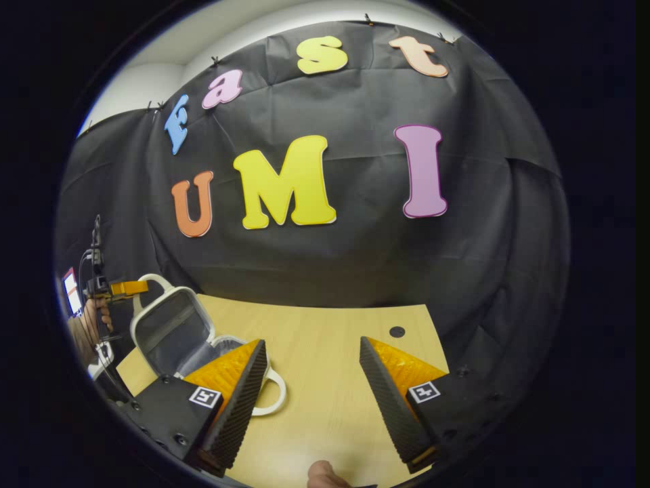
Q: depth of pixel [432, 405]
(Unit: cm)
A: 5.8 cm.
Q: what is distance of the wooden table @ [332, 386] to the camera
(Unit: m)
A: 0.460 m.
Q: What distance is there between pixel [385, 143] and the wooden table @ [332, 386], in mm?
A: 778 mm.
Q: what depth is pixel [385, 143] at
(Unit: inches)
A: 23.0 in.
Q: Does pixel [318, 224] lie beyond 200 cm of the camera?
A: No.
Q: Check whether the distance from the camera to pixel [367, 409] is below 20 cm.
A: No.
